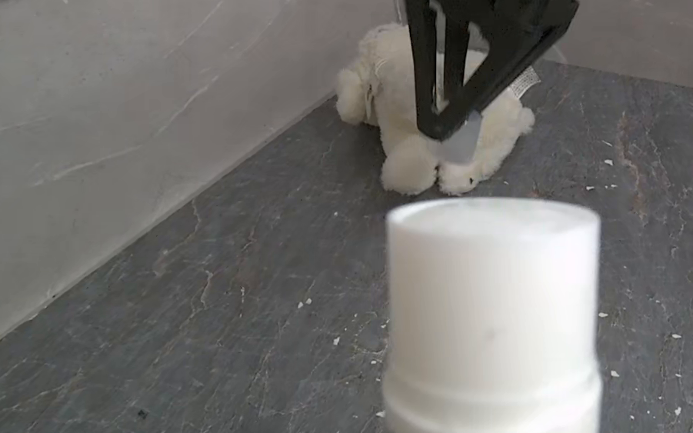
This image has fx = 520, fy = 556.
viewer distance to the uncapped glue stick at (490, 350): 5cm
measured depth of the spot at (107, 245): 60cm
distance from the spot at (332, 3) to the spot at (397, 68): 30cm
shallower of the spot at (332, 3) and the spot at (166, 168): The spot at (166, 168)
the spot at (114, 93) distance from lens: 58cm
nearer the camera, the spot at (71, 357) or the spot at (249, 121): The spot at (71, 357)
camera depth of the spot at (397, 68): 48cm
